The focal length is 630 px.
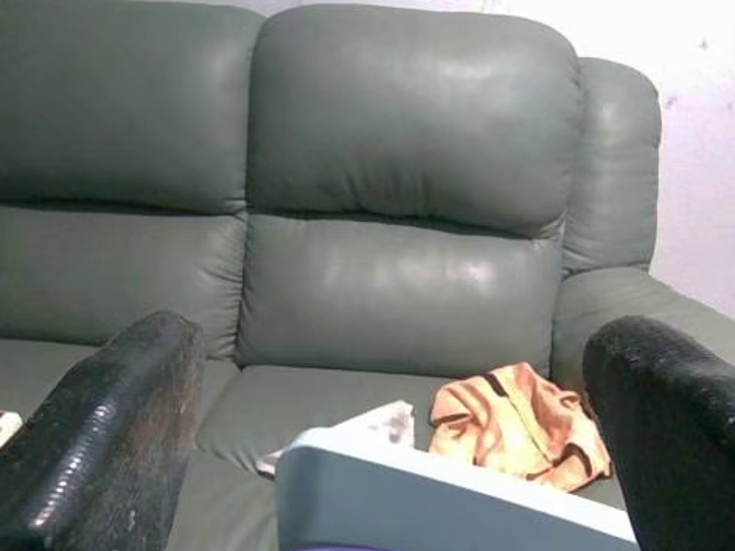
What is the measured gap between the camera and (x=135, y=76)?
96.4 cm

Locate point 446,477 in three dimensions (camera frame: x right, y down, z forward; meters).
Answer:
(0.053, 0.137, 0.421)

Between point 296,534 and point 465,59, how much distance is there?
749 mm

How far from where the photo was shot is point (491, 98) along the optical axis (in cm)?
96.0

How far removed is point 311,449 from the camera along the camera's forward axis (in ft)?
1.488

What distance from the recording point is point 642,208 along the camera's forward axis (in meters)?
1.039

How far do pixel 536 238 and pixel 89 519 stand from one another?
100.1cm

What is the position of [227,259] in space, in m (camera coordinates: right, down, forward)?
(-0.226, -0.024, 1.004)

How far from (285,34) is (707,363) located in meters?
1.015

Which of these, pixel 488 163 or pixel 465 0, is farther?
pixel 465 0

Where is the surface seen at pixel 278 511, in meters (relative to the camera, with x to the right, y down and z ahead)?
(-0.069, 0.183, 0.476)

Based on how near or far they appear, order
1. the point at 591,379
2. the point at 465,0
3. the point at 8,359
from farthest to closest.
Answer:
the point at 465,0 → the point at 8,359 → the point at 591,379

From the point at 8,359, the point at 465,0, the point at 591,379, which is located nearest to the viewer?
the point at 591,379

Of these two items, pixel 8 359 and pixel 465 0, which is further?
pixel 465 0

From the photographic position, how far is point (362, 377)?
936 millimetres

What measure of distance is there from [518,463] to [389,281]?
1.093 ft

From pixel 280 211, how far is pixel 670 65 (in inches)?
30.17

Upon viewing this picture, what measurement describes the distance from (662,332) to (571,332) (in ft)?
2.961

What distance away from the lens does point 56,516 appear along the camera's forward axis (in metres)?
0.055

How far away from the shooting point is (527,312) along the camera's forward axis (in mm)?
975

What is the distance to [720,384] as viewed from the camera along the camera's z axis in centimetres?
7.3

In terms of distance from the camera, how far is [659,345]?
87 mm

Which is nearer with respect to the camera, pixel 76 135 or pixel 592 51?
pixel 76 135
